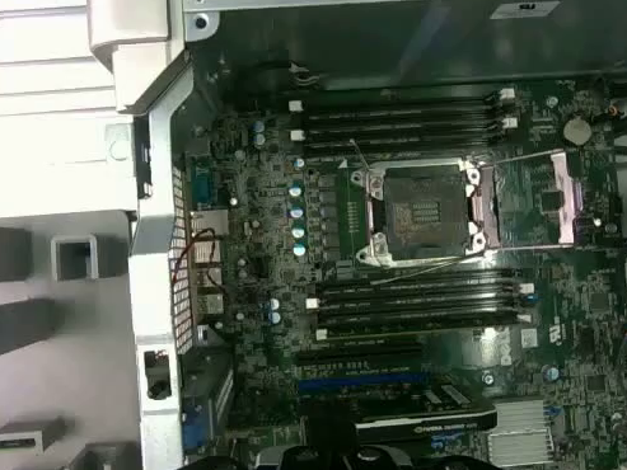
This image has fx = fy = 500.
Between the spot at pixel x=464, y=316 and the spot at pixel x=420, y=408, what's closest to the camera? spot at pixel x=420, y=408
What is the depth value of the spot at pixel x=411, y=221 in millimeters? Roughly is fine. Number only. 361
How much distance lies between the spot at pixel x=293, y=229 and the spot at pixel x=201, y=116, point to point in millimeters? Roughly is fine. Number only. 106
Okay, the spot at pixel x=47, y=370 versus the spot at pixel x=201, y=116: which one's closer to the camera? spot at pixel x=201, y=116
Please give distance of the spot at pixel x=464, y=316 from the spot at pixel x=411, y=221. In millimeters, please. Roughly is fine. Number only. 78
